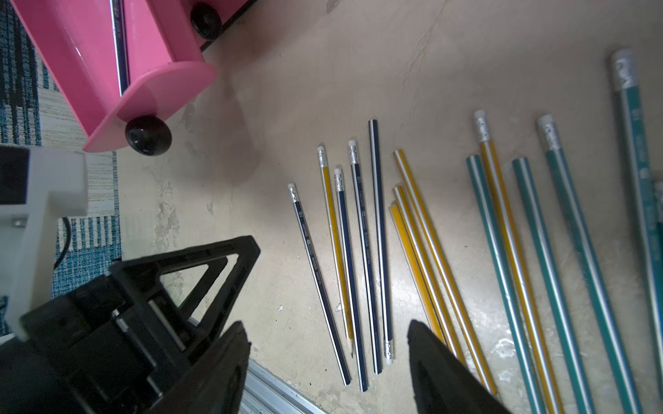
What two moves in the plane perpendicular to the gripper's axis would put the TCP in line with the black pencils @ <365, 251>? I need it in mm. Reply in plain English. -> The sideways and vertical offset from the gripper's axis to the black pencils @ <365, 251> is 32 millimetres to the right and 35 millimetres down.
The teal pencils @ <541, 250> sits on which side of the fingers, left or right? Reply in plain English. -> The side of the gripper that the teal pencils @ <541, 250> is on is the right.
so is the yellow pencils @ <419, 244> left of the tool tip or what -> no
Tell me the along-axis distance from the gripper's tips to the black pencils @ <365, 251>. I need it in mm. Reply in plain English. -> The axial distance from the jaws to the black pencils @ <365, 251> is 100 millimetres.
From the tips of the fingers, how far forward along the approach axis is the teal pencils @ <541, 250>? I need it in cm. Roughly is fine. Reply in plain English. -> In the gripper's forward direction, the gap from the tips to the teal pencils @ <541, 250> measures 5 centimetres.
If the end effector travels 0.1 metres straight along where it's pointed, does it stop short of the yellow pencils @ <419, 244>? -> no
